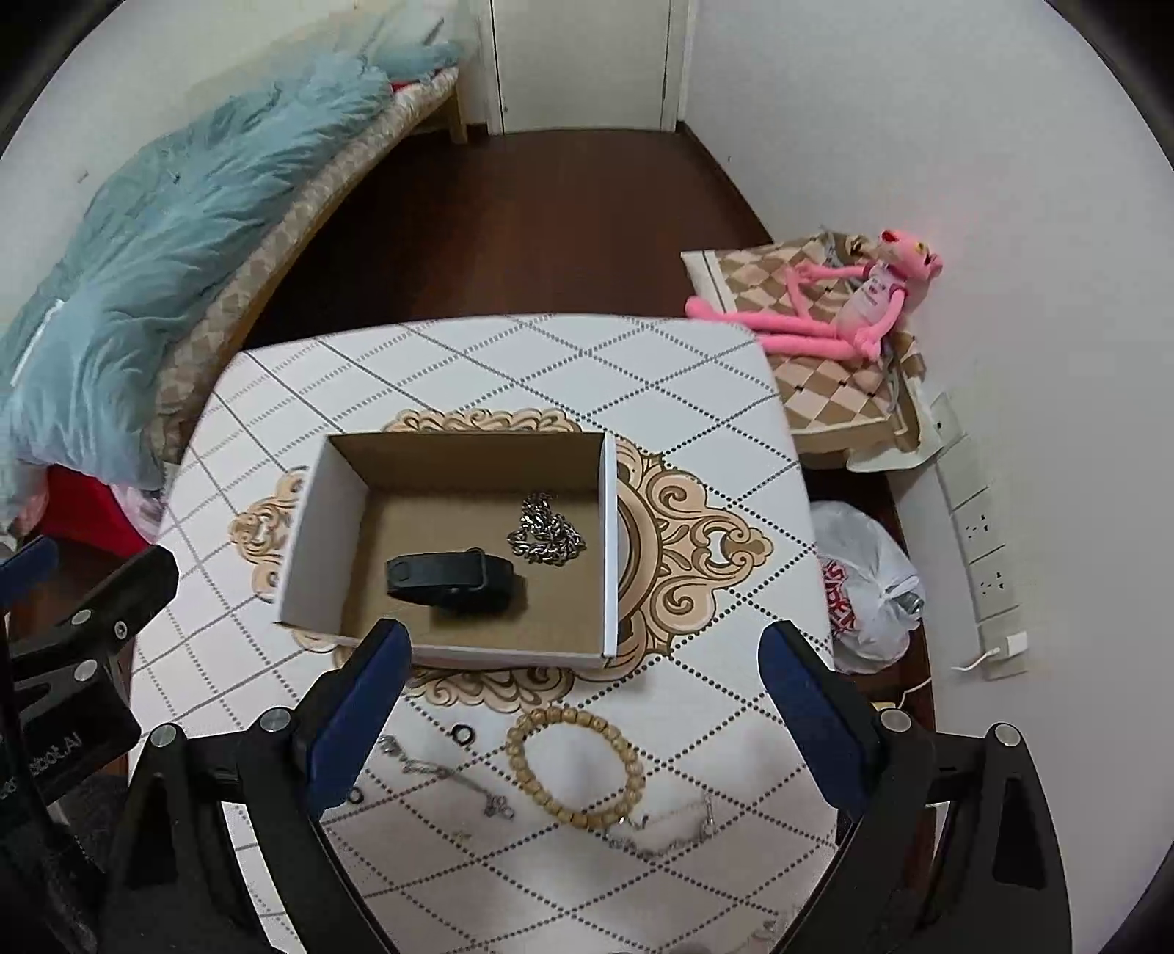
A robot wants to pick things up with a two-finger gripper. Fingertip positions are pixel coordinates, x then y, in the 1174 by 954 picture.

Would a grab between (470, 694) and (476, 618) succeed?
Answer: Yes

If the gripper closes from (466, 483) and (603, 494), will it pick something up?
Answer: No

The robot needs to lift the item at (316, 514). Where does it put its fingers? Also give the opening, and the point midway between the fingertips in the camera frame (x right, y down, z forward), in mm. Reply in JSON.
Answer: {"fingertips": [[427, 426], [440, 499]], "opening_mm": 56, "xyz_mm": [-94, -24, 273]}

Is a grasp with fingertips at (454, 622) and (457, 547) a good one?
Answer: Yes

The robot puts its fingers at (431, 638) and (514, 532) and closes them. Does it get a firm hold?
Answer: No

